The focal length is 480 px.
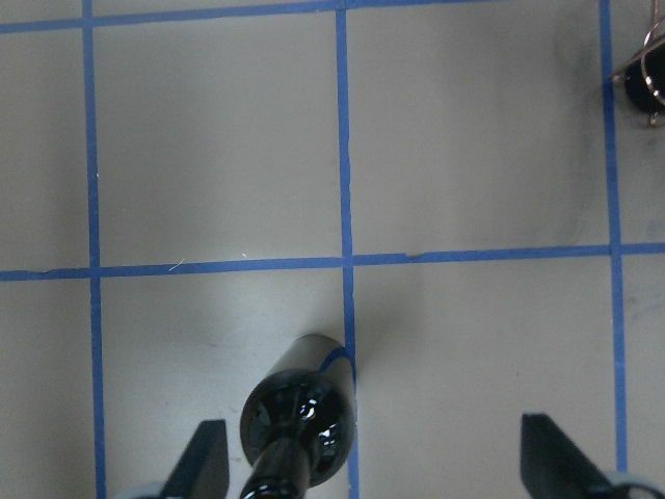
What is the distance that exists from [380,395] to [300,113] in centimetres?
27.3

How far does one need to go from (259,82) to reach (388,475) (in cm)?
38.6

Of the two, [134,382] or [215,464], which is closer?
[215,464]

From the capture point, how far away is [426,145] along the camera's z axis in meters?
0.444

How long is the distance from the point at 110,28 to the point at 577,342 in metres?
0.528

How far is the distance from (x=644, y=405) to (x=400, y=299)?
0.241m

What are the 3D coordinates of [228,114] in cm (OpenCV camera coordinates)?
(-10.5, -12.4, 45.4)

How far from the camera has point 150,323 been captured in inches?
17.94

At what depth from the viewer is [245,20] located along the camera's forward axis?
45.3 centimetres

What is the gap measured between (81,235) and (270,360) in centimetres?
21.7

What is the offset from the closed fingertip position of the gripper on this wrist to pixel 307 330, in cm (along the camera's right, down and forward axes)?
(-4.0, 1.8, 28.9)

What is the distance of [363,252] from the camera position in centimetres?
44.6

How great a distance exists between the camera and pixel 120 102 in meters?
0.459

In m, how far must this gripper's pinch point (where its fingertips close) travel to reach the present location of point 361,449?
0.313

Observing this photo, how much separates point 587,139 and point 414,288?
0.208 metres

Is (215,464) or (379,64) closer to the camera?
(215,464)

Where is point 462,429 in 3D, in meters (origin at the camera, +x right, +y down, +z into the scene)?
(0.114, 0.168, 0.441)

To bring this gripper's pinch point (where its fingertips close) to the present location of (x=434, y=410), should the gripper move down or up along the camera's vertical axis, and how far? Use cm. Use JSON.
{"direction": "down", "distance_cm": 9.1}

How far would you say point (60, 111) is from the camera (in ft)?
1.514

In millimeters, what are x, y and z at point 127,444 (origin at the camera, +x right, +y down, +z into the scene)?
(-201, 189, 456)

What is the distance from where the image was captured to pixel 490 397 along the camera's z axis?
0.440 meters

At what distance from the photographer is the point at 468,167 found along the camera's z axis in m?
0.442

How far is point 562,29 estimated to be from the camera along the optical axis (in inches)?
17.27

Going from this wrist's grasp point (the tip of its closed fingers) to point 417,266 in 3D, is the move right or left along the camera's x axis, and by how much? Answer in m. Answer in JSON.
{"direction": "right", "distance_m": 0.062}
